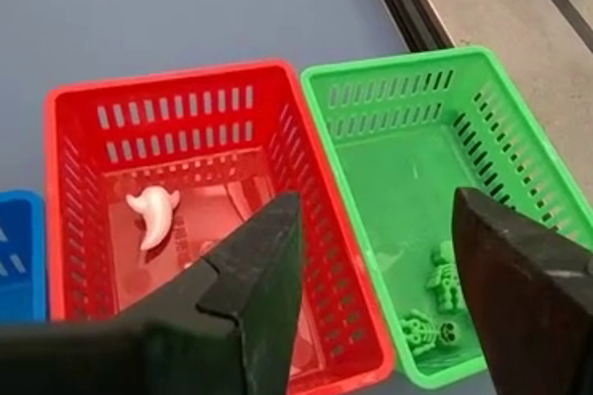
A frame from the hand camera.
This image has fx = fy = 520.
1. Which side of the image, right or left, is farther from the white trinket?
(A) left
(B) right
(B)
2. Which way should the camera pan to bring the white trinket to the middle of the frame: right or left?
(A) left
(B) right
(A)
